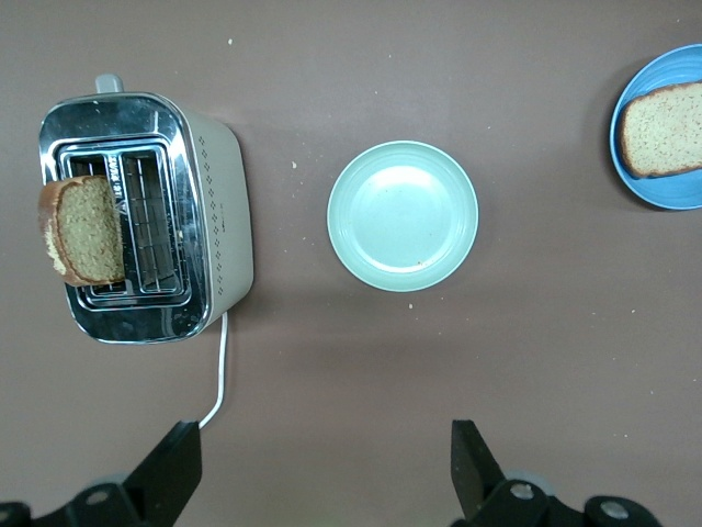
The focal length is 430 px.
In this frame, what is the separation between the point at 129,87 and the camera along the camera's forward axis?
567mm

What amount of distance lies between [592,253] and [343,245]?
0.34 meters

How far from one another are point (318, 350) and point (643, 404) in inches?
19.04

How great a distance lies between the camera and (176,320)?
0.43m

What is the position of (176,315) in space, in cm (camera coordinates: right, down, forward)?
(-18.1, 4.8, 43.1)

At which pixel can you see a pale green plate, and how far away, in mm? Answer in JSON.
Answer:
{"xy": [403, 215], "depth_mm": 576}

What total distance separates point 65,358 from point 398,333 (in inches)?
19.90

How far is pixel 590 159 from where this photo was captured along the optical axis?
56.1cm

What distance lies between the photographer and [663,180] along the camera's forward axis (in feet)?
1.82

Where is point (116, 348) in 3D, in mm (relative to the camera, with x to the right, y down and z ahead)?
(-357, 121, 633)

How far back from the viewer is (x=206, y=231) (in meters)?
0.42

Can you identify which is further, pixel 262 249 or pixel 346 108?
pixel 262 249

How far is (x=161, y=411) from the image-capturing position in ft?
2.13

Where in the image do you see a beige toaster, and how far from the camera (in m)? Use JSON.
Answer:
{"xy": [225, 209], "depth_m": 0.481}

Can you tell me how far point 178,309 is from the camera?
1.410 ft

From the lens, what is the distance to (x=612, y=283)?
589 mm

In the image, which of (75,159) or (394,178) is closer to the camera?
(75,159)

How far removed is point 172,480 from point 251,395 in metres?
0.54

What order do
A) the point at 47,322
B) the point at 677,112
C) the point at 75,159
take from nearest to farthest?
1. the point at 75,159
2. the point at 677,112
3. the point at 47,322
